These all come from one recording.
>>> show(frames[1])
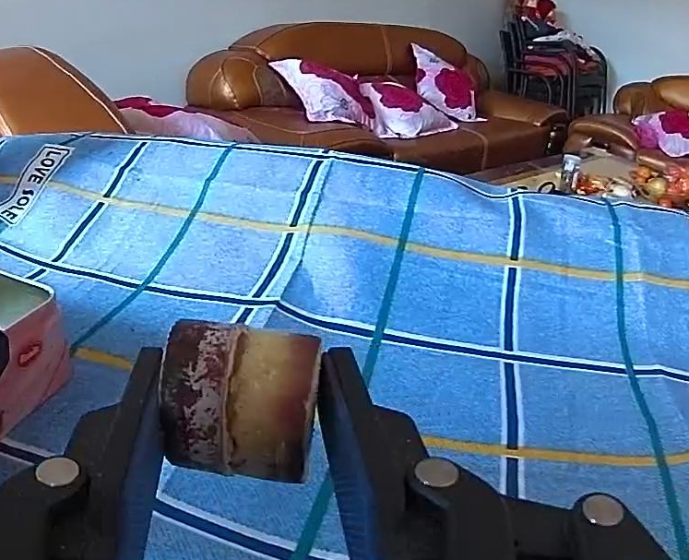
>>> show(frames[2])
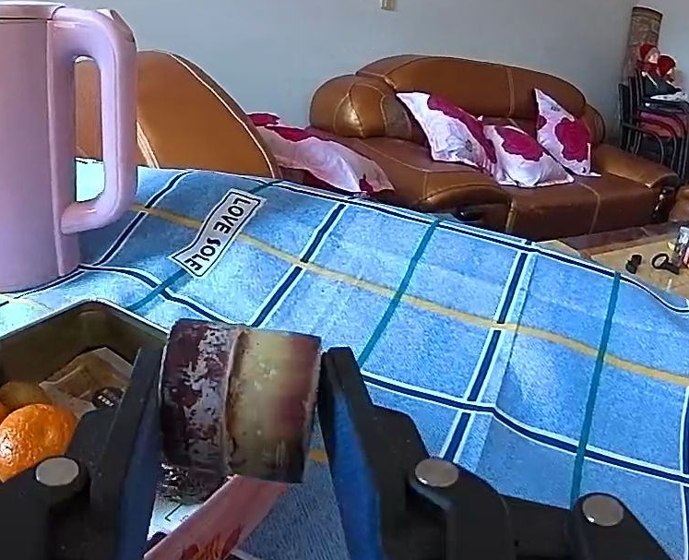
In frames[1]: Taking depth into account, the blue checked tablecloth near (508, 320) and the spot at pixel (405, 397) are 0.099 m apart.
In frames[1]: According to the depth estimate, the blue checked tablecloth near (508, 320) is 0.344 m from the camera.
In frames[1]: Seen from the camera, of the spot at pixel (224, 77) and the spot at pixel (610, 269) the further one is the spot at pixel (224, 77).
